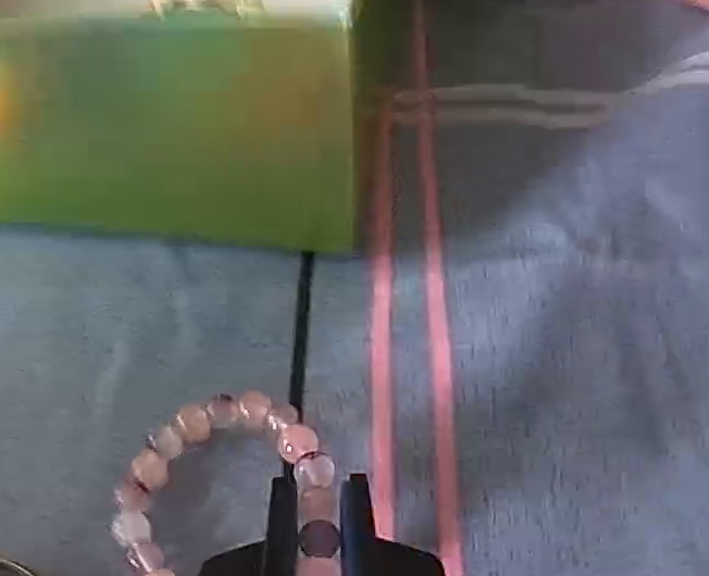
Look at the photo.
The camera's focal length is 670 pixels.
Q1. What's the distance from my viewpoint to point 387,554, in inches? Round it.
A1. 4

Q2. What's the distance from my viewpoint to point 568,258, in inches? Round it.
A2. 7

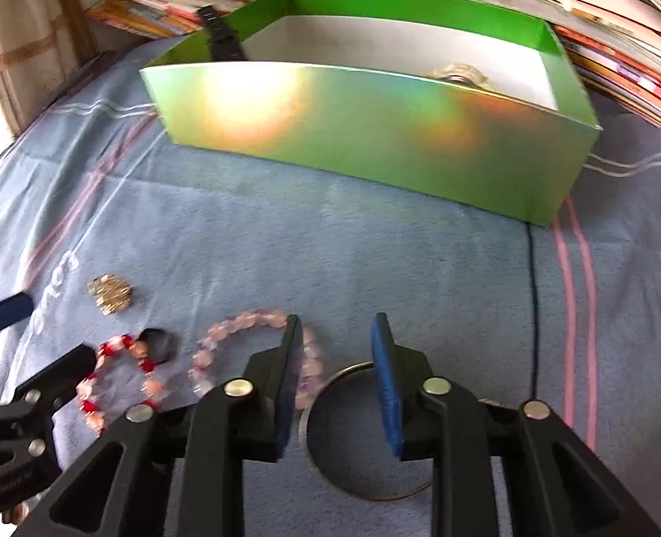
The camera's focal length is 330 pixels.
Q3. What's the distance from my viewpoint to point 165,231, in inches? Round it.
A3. 7

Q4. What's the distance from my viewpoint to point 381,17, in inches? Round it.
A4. 10

